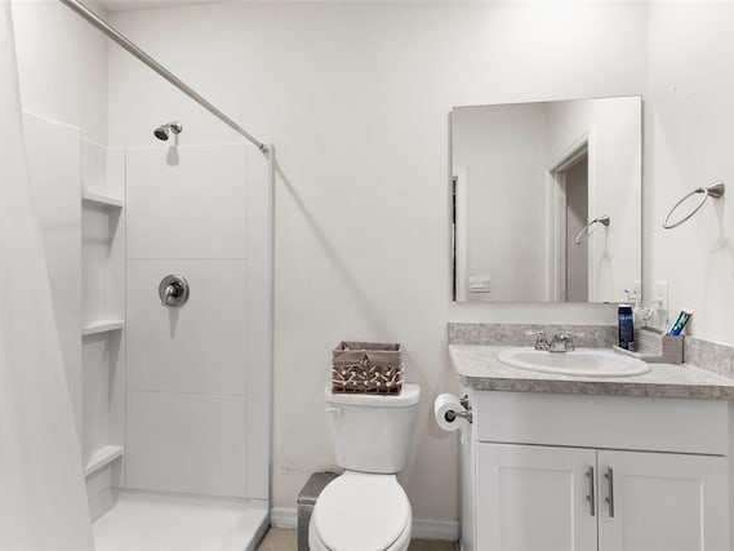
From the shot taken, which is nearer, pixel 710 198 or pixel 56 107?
pixel 710 198

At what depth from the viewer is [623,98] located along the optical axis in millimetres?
1793

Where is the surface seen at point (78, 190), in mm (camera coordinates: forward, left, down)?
(1730, 1184, -349)

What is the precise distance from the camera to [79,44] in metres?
1.93

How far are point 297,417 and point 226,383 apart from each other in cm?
37

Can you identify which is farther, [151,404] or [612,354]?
[151,404]

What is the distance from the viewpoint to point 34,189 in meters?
1.57

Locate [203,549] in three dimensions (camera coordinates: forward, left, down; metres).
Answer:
(1.71, 0.66, 1.11)

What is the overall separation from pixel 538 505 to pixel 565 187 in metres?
1.24

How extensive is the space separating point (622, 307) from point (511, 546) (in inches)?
39.6

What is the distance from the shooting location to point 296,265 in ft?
6.50

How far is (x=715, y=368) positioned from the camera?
134 centimetres

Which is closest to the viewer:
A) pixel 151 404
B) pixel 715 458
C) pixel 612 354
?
pixel 715 458

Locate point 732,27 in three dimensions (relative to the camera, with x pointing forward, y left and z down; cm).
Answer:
(127, -110, -74)

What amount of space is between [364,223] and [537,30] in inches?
44.9

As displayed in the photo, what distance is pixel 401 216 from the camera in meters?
1.93

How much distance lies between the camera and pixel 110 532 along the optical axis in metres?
1.81

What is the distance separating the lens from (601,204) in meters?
1.81

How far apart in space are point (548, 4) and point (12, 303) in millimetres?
2187

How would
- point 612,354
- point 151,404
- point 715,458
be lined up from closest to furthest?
point 715,458 → point 612,354 → point 151,404

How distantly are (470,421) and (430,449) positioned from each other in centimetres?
58

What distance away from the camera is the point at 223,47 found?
203cm

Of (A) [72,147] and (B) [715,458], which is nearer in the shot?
(B) [715,458]
